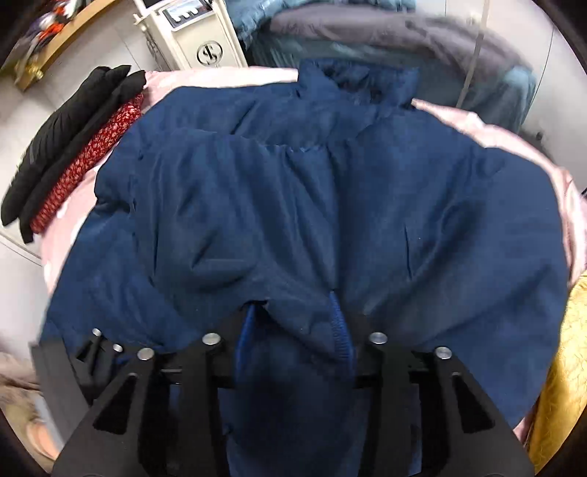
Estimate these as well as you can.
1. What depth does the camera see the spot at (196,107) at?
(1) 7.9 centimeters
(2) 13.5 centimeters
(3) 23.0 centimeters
3
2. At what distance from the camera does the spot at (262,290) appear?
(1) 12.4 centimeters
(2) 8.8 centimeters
1
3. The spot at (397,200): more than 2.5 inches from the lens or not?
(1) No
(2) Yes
2
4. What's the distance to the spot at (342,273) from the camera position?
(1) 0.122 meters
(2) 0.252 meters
1
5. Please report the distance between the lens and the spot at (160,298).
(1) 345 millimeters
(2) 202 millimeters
2
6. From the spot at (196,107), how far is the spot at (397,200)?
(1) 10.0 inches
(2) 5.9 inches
1
